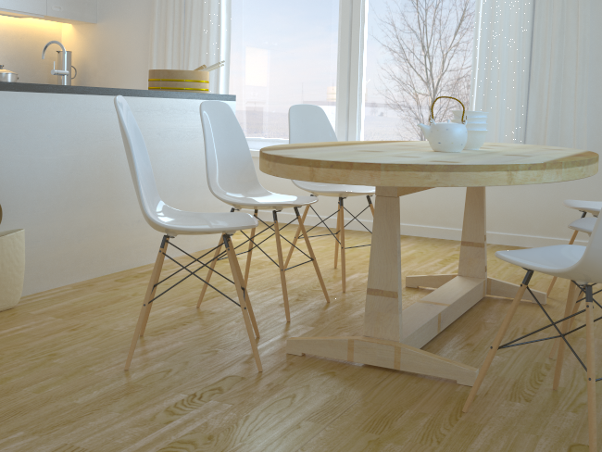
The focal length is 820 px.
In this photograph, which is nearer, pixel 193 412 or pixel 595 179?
pixel 193 412

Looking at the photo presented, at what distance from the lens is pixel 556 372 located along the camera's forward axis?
2.66 m

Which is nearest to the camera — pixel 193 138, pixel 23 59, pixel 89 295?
pixel 89 295

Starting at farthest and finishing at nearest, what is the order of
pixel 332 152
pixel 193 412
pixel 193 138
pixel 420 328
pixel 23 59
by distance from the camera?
pixel 23 59 > pixel 193 138 > pixel 420 328 > pixel 332 152 > pixel 193 412

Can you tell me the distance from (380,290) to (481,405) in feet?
1.69

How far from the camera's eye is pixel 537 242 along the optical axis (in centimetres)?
547

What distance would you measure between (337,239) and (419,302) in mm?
784

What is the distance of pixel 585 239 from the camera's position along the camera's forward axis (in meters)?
5.35

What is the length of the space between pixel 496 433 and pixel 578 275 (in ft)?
1.67

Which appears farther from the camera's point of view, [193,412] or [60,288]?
[60,288]

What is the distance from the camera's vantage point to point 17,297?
347 cm

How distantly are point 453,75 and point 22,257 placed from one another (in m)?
3.36

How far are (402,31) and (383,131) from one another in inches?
29.1

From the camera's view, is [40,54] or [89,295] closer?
[89,295]

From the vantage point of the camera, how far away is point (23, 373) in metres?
2.67

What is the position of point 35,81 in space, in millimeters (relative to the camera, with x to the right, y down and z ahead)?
(-2247, -1225, 6834)

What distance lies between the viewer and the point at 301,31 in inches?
242

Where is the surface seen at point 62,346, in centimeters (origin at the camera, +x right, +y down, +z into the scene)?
(-85, 43, 296)

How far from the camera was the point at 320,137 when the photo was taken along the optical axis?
4418mm

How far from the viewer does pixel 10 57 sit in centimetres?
656

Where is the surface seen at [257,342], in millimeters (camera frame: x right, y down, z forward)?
(-161, 430, 3105)

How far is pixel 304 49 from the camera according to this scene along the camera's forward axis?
6.16 metres

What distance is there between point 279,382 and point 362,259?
225 centimetres
